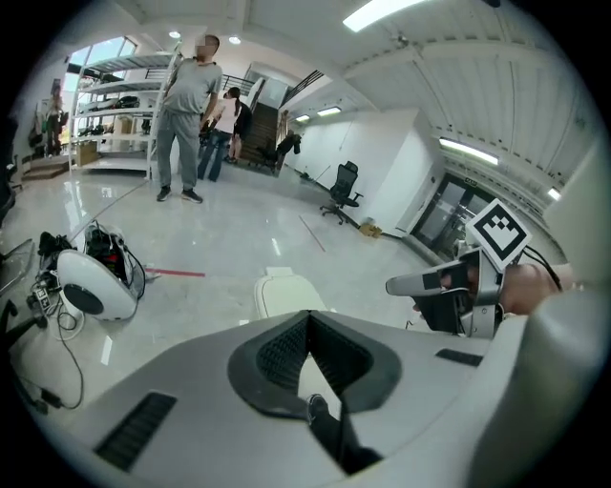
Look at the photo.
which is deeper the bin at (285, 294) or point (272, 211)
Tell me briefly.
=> I'd go with point (272, 211).
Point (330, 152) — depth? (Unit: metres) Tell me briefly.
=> It's 3.86 m away.
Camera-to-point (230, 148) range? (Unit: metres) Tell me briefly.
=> Depth: 2.46 m.
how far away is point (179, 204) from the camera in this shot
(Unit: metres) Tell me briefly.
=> Looks like 1.23 m.
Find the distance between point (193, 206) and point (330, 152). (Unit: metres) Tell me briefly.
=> Looks like 3.97 m.
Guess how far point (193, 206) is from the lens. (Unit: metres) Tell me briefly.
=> 1.31 m from the camera.
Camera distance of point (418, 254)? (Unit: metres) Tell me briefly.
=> It's about 3.55 m away.
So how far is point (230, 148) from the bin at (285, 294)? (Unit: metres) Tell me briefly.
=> Around 3.29 m.
